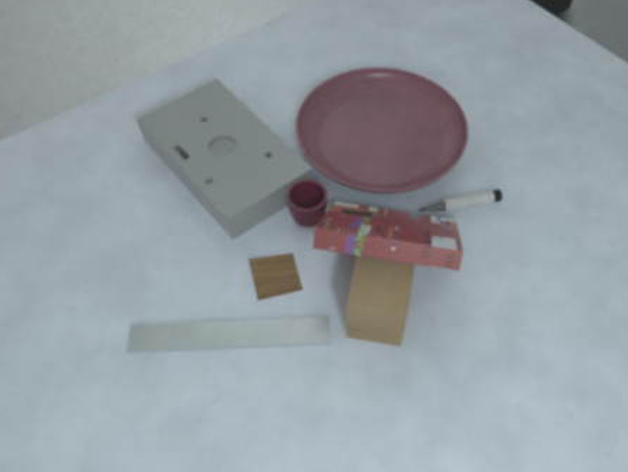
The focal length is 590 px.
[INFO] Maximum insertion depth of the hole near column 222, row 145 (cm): 0.7
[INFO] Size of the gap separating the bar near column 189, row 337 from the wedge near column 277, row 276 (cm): 2.7
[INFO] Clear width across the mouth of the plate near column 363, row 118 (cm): 22.4
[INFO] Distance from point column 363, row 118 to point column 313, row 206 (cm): 17.2
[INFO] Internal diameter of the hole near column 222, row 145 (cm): 3.5
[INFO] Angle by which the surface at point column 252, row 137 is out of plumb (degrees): 90
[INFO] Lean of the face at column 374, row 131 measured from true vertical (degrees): 90
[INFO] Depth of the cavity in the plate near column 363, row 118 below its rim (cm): 2.4
